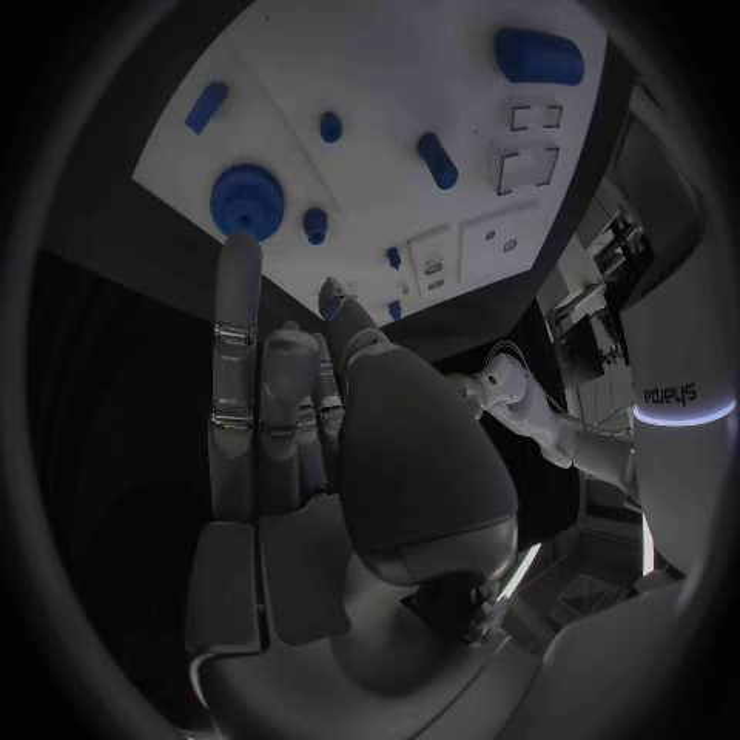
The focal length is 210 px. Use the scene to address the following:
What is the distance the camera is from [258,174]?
0.11 m

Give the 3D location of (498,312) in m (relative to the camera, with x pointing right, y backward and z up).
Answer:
(0.352, -0.471, 0.118)

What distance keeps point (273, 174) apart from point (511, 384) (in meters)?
0.50

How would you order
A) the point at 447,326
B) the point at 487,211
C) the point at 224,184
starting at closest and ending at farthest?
the point at 224,184 < the point at 487,211 < the point at 447,326

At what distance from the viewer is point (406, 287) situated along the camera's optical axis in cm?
29.1

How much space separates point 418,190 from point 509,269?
239mm

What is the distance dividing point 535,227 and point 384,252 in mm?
223

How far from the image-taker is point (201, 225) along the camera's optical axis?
5.43 inches

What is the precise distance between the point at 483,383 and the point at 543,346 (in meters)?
1.22

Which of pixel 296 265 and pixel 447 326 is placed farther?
pixel 447 326

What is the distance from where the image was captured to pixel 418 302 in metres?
0.36

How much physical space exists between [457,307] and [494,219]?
0.22 meters

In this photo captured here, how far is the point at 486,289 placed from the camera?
1.173 feet

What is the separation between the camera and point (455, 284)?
1.047ft

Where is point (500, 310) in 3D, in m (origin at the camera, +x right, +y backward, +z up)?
(0.352, -0.464, 0.120)

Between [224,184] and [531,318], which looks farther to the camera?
[531,318]

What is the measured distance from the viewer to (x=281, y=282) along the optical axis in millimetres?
240

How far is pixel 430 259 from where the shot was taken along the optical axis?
250 mm

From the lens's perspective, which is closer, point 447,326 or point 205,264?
point 205,264

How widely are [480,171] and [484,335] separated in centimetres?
54.9

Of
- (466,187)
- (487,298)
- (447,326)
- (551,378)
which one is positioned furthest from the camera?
(551,378)

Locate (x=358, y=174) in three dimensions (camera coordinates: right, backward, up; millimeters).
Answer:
(-5, -134, 120)

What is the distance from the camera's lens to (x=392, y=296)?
330 mm
